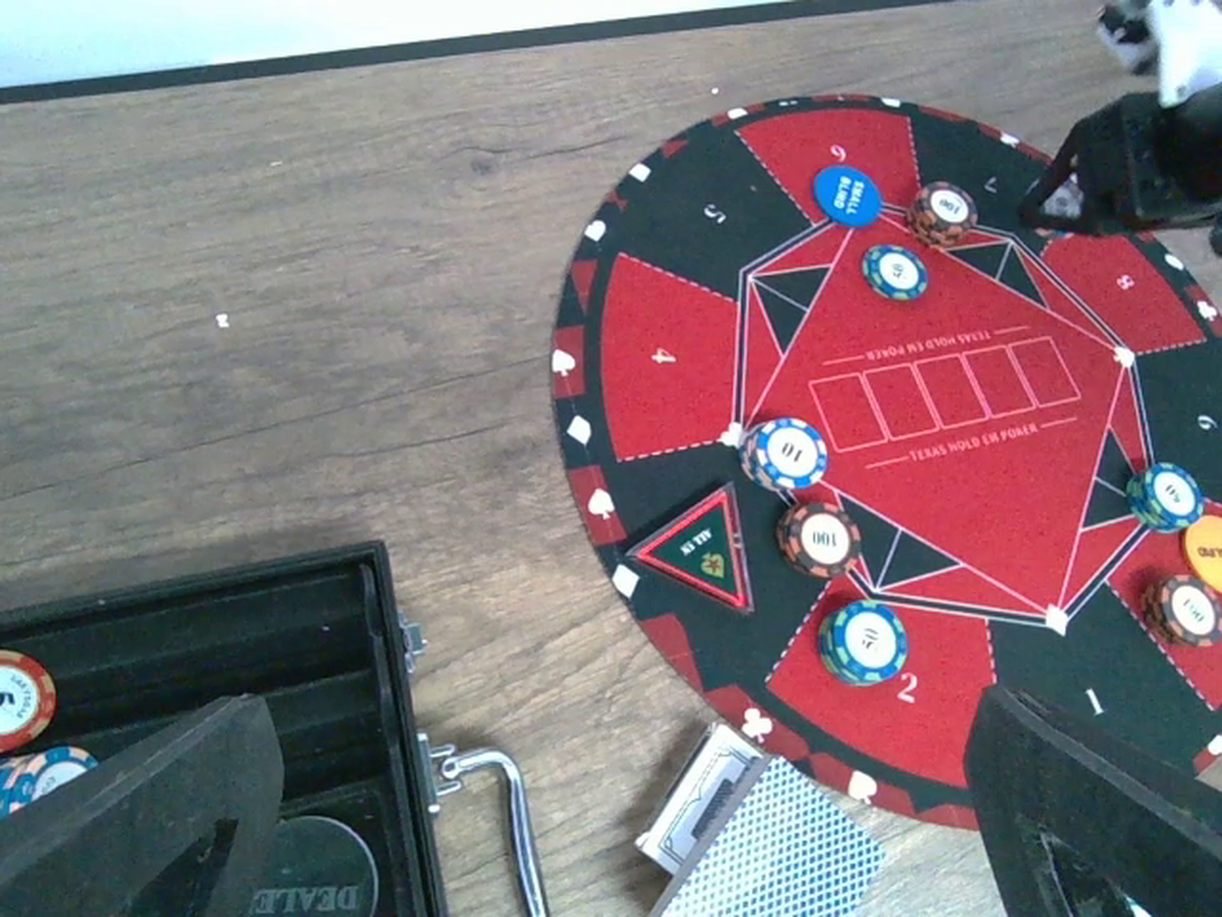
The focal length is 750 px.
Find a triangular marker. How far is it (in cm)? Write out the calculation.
Pixel: (694, 549)
Edges: (643, 564), (741, 547)
Size in the image = √((741 − 643)² + (564 − 547)²) = 99 px
Physical size ≈ 5.3 cm
Depth = focal length × physical size / size in the image = 750 × 5.3 / 99 = 40.2 cm
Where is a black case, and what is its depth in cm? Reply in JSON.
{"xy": [302, 631], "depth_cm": 33.2}
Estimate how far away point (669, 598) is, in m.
0.378
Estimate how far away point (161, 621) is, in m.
0.319
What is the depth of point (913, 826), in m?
0.362
